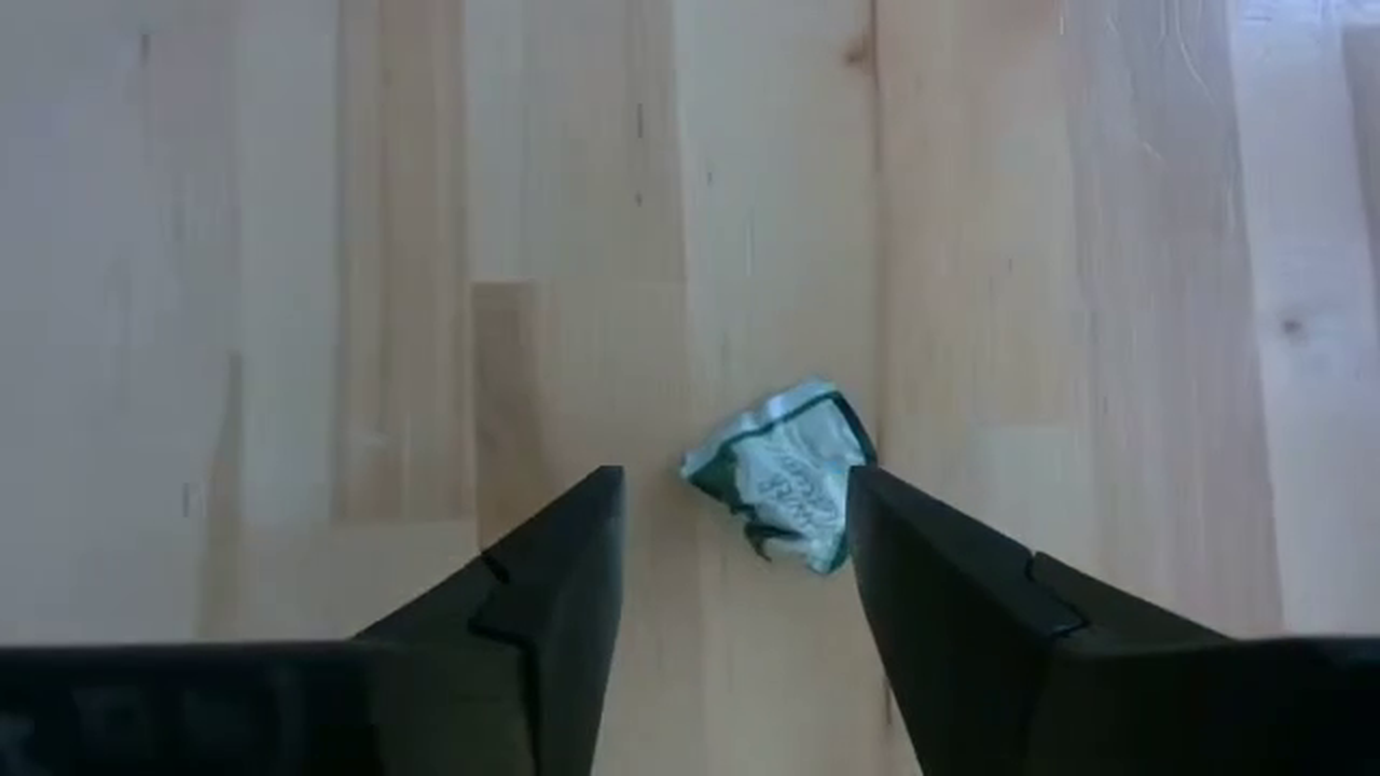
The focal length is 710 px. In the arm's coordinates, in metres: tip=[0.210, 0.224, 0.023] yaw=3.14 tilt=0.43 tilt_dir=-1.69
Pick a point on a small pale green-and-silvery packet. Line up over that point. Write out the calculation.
Small pale green-and-silvery packet: pixel (773, 462)
Going straight down, the gripper lands at: (733, 489)
Offset right in the image ≈ 0.008 m
Offset up in the image ≈ 0.005 m
Image right, in the arm's axes = (cos(yaw), sin(yaw)) = (cos(3.14), sin(3.14)) = (-1.000, 0.002)
Image up, in the arm's axes = (-sin(yaw), cos(yaw)) = (-0.002, -1.000)
Move = offset right · image right + offset up · image up = 0.008 · (-1.000, 0.002) + 0.005 · (-0.002, -1.000) = (-0.008, -0.005) m
Goal = tip + move = (0.210, 0.224) + (-0.008, -0.005) = (0.202, 0.219) m
Length of the move = √((-0.008)² + (-0.005)²) = 0.009 m
Lined up already (within 0.02 m)? 0.009 < 0.02, so yes
